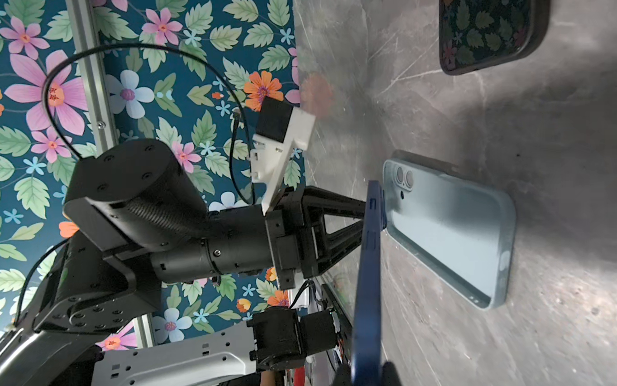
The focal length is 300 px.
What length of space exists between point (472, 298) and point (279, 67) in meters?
0.706

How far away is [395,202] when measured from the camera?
0.951ft

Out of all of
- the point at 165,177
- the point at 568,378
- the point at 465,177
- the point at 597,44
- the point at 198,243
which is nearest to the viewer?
the point at 597,44

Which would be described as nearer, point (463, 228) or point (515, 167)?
point (515, 167)

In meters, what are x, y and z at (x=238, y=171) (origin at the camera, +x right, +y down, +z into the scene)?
(-0.163, -0.050, 0.800)

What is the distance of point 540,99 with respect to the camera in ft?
0.442

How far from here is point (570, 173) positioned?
0.400ft

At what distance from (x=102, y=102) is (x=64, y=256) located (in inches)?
18.11

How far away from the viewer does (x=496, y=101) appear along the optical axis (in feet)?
0.529

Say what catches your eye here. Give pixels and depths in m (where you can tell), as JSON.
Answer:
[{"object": "case", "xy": [450, 228], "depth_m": 0.209}, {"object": "blue-edged phone", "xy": [367, 280]}]

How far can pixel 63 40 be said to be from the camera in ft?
2.252

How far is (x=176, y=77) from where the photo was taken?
2.419 feet

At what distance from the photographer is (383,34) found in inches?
11.40

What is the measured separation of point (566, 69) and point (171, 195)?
25.8 cm

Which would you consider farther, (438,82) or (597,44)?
(438,82)

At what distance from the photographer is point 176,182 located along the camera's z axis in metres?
0.257

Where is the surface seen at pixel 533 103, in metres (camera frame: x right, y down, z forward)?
(0.114, -0.043, 0.138)

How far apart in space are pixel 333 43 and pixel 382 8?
156 mm
